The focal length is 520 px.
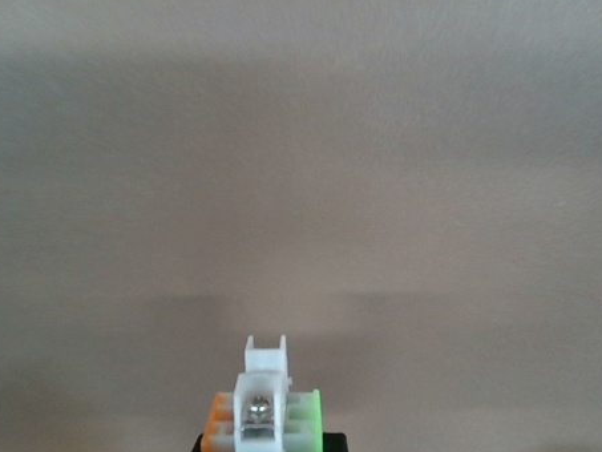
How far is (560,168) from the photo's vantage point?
0.167 m

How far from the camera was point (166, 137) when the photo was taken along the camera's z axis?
6.41 inches

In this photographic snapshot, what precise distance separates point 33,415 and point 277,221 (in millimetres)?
128

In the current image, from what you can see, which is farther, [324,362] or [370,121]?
[324,362]

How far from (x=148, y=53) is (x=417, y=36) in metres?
0.079

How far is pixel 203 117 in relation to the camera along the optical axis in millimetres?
161

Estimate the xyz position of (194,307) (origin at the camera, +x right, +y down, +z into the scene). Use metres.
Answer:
(-0.038, 0.029, 0.183)

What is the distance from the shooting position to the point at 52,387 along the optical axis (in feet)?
0.640

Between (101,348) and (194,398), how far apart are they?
0.131ft

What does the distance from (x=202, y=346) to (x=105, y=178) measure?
0.069m

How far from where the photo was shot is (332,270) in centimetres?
17.8

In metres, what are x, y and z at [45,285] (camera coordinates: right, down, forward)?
(-0.090, 0.021, 0.180)

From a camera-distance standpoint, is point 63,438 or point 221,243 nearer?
point 221,243

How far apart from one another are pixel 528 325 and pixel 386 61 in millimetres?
108

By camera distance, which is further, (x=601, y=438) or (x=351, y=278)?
(x=601, y=438)

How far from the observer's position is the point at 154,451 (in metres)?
0.206

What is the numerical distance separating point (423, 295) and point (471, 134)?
2.26 inches

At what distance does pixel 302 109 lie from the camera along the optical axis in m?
0.160

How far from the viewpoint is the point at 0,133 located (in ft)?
0.532

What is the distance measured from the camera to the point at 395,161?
6.52 inches

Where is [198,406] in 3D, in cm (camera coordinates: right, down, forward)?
(-4.0, 7.1, 19.8)
